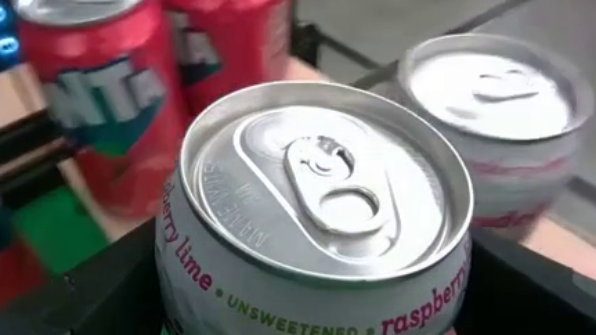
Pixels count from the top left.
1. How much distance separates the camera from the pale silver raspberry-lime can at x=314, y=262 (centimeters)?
7.1 centimeters.
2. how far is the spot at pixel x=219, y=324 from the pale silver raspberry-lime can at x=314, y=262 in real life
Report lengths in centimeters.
1.9 centimeters.
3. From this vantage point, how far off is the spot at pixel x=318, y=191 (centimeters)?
7.9 centimeters.
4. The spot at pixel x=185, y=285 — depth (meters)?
0.075 meters.
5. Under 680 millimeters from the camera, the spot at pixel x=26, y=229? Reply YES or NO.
YES.
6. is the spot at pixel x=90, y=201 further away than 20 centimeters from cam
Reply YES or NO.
YES.
